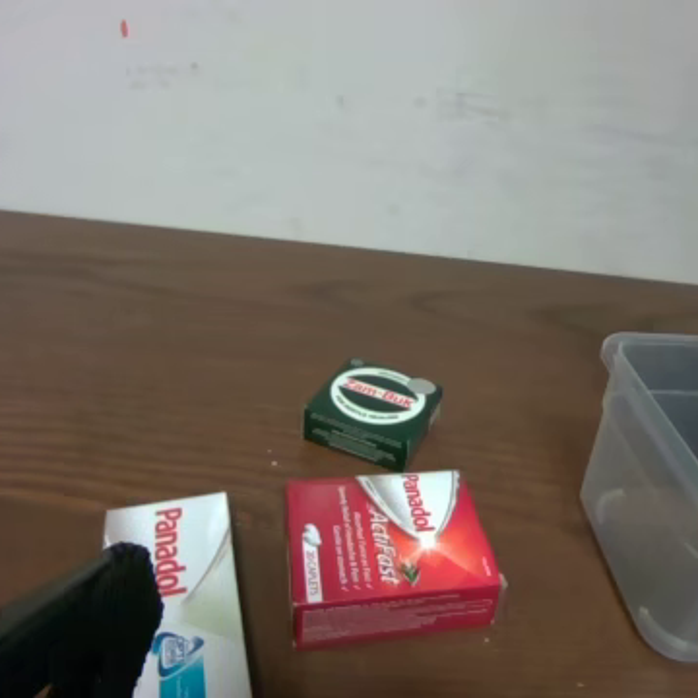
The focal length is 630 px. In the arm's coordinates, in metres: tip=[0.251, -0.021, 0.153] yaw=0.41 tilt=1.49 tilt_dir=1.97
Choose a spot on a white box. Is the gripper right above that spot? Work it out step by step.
White box: pixel (196, 658)
Spot straight below the gripper: below the image
Gap right in the image ≈ -0.063 m
Gap up in the image ≈ 0.069 m
Image right, in the arm's axes = (cos(yaw), sin(yaw)) = (cos(0.41), sin(0.41)) = (0.917, 0.399)
Image up, in the arm's axes = (-sin(yaw), cos(yaw)) = (-0.399, 0.917)
Move = gap right × image right + gap up × image up = -0.063 × (0.917, 0.399) + 0.069 × (-0.399, 0.917) = (-0.085, 0.038) m
New position = tip + move = (0.251, -0.021) + (-0.085, 0.038) = (0.166, 0.017) m
Length of the move = √((-0.085)² + 0.038²) = 0.093 m
Lined up (within 0.02 m)? 0.093 ≥ 0.02, so no
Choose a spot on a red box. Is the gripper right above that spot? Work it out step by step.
Red box: pixel (394, 574)
Spot straight below the gripper: below the image
Gap right in the image ≈ 0.004 m
Gap up in the image ≈ 0.112 m
Image right, in the arm's axes = (cos(yaw), sin(yaw)) = (cos(0.41), sin(0.41)) = (0.917, 0.399)
Image up, in the arm's axes = (-sin(yaw), cos(yaw)) = (-0.399, 0.917)
Move = gap right × image right + gap up × image up = 0.004 × (0.917, 0.399) + 0.112 × (-0.399, 0.917) = (-0.041, 0.104) m
New position = tip + move = (0.251, -0.021) + (-0.041, 0.104) = (0.210, 0.083) m
Length of the move = √((-0.041)² + 0.104²) = 0.112 m
Lined up (within 0.02 m)? 0.112 ≥ 0.02, so no
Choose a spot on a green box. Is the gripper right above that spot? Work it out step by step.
Green box: pixel (373, 410)
Spot straight below the gripper: below the image
Gap right in the image ≈ -0.016 m
Gap up in the image ≈ 0.227 m
Image right, in the arm's axes = (cos(yaw), sin(yaw)) = (cos(0.41), sin(0.41)) = (0.917, 0.399)
Image up, in the arm's axes = (-sin(yaw), cos(yaw)) = (-0.399, 0.917)
Move = gap right × image right + gap up × image up = -0.016 × (0.917, 0.399) + 0.227 × (-0.399, 0.917) = (-0.105, 0.202) m
New position = tip + move = (0.251, -0.021) + (-0.105, 0.202) = (0.146, 0.181) m
Length of the move = √((-0.105)² + 0.202²) = 0.228 m
Lined up (within 0.02 m)? 0.228 ≥ 0.02, so no
